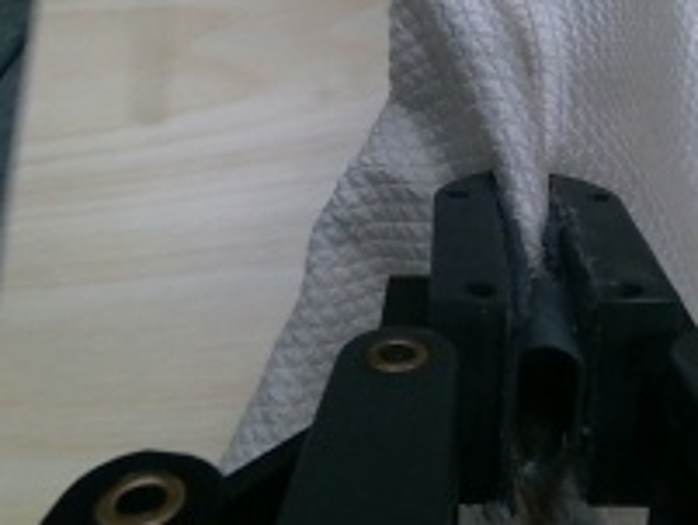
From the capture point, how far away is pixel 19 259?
7.26 inches

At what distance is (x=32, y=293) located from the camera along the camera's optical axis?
181 mm

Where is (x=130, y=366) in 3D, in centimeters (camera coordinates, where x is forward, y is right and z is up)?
(17.2, -4.6, -2.2)

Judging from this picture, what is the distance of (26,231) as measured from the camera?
18.6 cm

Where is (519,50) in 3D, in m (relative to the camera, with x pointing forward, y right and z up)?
(0.116, 0.027, 0.034)

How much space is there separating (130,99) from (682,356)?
15.8cm

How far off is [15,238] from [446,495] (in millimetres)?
156

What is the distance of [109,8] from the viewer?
203 millimetres

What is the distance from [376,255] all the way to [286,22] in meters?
0.09

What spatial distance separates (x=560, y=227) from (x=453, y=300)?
25mm

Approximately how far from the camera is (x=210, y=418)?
6.52 inches

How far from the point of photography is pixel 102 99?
19.4 centimetres

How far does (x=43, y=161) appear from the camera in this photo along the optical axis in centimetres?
19.1

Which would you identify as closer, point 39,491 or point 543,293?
point 543,293

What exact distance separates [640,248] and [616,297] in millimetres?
12

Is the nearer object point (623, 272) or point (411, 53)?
point (623, 272)

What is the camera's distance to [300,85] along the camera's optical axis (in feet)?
0.61

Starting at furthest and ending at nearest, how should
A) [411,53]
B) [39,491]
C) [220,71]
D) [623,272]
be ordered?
1. [220,71]
2. [39,491]
3. [411,53]
4. [623,272]

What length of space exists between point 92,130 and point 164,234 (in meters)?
0.04

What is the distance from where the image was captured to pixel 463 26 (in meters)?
0.11

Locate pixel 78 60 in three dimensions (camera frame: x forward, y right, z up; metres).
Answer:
(0.199, -0.068, 0.052)

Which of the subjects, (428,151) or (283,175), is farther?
(283,175)

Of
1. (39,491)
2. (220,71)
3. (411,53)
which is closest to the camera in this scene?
(411,53)
